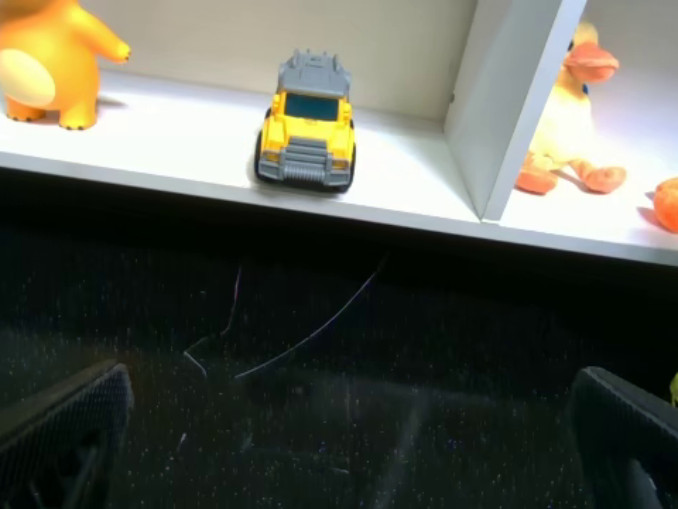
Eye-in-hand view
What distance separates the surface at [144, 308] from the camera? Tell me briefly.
Somewhere near 12.5 inches.

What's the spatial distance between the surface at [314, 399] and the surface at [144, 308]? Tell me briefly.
About 5.4 inches.

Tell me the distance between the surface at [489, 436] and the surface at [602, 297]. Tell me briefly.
About 8.7 inches, straight-line.

